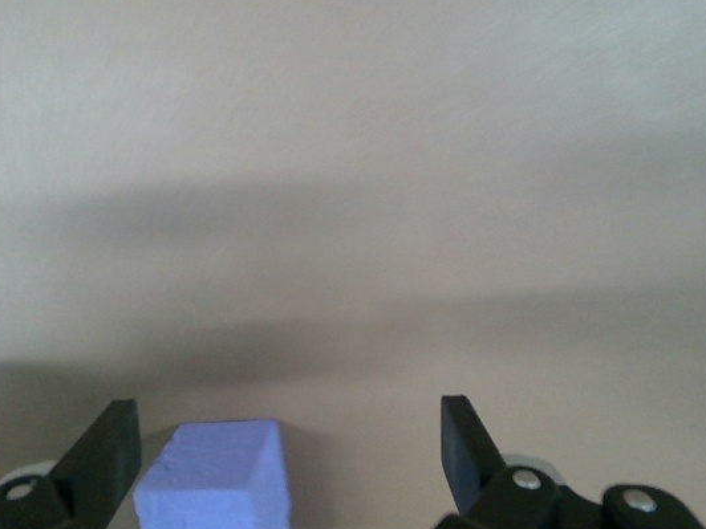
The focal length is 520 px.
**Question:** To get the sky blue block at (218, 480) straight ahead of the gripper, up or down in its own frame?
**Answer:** down

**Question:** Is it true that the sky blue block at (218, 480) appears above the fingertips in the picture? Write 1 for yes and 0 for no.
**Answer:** 0

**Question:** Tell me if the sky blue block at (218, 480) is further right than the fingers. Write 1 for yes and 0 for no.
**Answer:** 0

